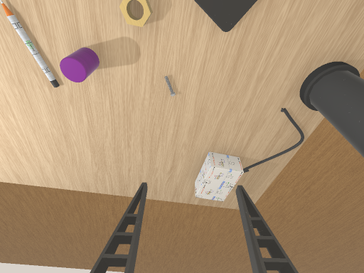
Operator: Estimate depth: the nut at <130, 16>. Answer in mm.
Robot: I'd say 272 millimeters.
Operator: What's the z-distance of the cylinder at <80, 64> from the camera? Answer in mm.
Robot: Somewhere near 278 millimeters.
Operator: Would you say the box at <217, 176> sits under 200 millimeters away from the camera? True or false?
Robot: false
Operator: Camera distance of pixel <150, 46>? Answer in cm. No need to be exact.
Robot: I'd say 31 centimeters.
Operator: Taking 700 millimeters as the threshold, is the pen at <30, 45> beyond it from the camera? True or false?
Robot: false
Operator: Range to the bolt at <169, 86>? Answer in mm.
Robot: It's about 349 millimeters away.
